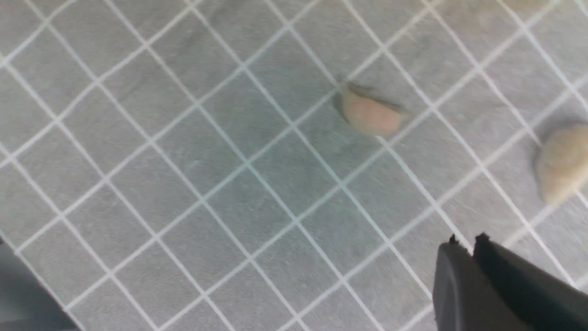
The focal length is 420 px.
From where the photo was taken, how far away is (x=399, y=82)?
275 millimetres

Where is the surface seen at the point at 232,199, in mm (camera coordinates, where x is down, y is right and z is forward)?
(17, -47, 278)

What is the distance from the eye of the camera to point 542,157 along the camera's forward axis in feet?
0.888

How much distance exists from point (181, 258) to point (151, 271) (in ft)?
0.071

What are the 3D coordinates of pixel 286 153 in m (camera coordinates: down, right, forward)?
(-0.013, -0.011, 0.277)

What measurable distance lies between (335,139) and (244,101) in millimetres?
66

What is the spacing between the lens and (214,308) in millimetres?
279

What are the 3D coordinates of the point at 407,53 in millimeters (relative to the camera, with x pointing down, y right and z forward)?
(-79, 69, 275)

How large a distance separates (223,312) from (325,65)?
0.178 m

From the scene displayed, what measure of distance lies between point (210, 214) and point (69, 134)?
0.108 meters

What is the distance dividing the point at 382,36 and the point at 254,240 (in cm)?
16.0

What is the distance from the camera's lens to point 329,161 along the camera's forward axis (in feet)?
0.908

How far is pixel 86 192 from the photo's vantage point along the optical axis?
11.04 inches

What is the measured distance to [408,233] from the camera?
0.275 metres

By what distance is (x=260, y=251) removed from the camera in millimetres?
278

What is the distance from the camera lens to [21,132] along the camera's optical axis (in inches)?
11.04

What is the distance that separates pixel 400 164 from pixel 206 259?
14.4 cm

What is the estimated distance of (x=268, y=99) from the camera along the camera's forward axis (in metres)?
0.278
